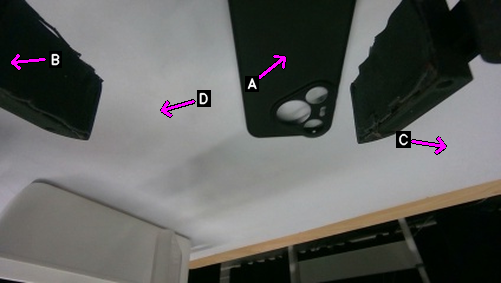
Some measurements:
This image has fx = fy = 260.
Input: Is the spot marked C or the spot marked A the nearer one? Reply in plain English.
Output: The spot marked A is the nearer one.
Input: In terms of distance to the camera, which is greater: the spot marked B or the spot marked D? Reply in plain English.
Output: The spot marked D is more distant.
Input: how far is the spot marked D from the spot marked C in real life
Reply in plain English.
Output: It's about 0.29 m.
